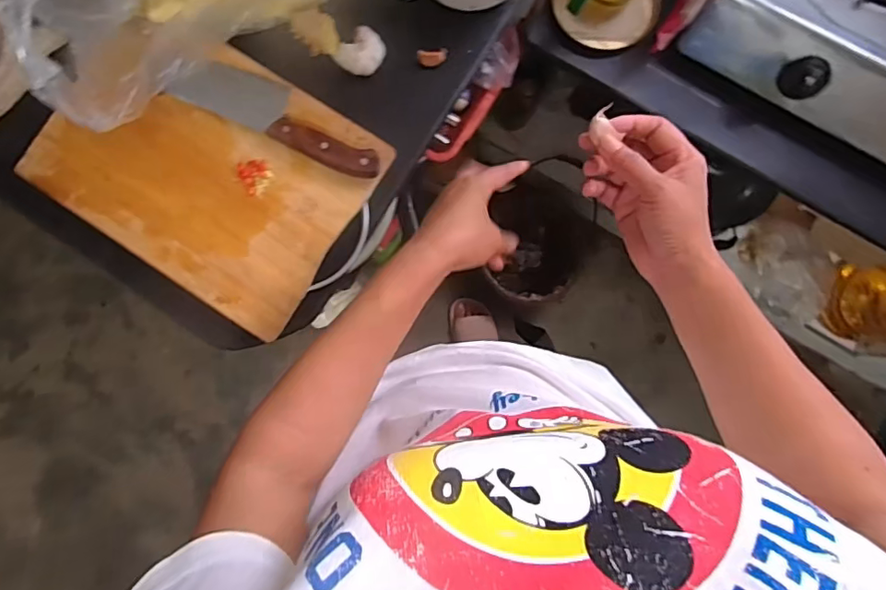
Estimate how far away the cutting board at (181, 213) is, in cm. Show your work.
Edges: (52, 115), (310, 286)
True size ≈ 32.9 cm
Size in the image = sqrt((310 - 52)^2 + (286 - 115)^2) = 310 px
Focal length ≈ 530 px
Depth = focal length * true size / size in the image = 530 * 32.9 / 310 = 56.2 cm
